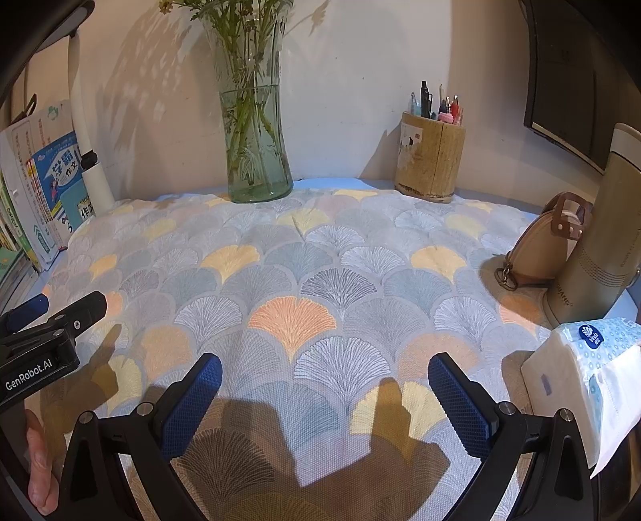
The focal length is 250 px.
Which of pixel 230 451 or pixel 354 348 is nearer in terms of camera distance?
pixel 230 451

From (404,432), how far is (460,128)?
1.092ft

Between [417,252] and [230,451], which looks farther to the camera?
[417,252]

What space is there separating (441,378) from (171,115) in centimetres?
47.7

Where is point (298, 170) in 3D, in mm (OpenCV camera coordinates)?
(-39, -180, 370)

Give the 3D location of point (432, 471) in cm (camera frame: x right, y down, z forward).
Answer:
(5.8, 10.0, 9.3)

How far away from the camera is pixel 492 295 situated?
0.18 meters

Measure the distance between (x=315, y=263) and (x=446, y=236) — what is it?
5.77 inches

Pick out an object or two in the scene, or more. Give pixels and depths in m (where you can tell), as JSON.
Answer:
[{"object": "pen holder", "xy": [431, 160], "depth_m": 0.271}, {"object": "tan pouch", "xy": [541, 249]}, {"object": "beige flask", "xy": [601, 241]}, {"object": "tissue pack", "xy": [581, 381]}]

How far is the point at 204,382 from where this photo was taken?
0.09 meters

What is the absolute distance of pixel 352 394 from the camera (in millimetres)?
130

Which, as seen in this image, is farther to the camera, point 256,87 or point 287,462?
point 256,87

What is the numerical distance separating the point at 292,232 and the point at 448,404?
0.21m

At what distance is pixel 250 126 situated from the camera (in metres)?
0.27

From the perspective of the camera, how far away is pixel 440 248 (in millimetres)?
226

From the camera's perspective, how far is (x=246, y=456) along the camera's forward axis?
102 millimetres

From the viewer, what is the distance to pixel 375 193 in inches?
12.18

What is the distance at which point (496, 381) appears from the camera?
126 mm
